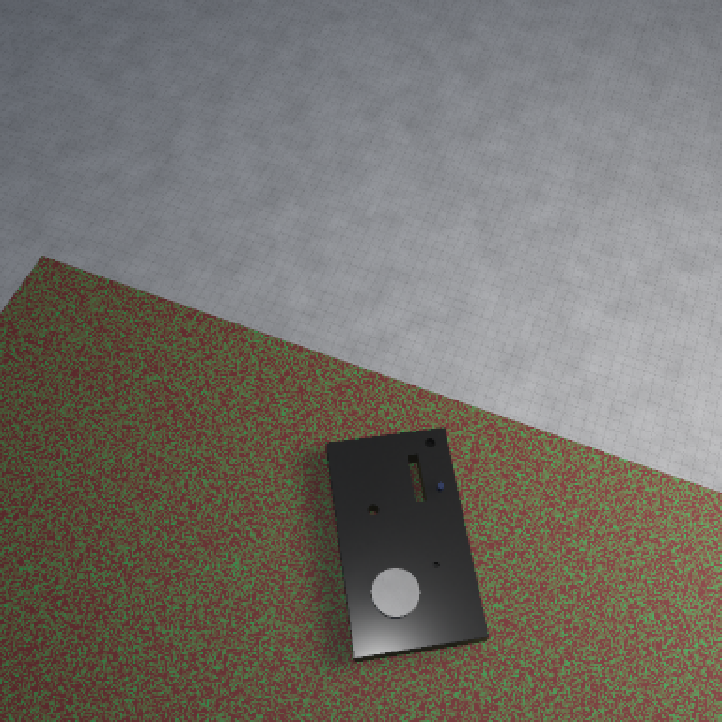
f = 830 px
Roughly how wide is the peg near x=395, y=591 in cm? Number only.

4.3

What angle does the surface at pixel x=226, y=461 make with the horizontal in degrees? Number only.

0

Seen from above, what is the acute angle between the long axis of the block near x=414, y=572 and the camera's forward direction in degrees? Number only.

9

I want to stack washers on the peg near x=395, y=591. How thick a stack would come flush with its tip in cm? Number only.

0.8

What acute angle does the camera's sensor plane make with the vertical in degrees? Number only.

61

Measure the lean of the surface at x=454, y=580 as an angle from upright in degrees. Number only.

90

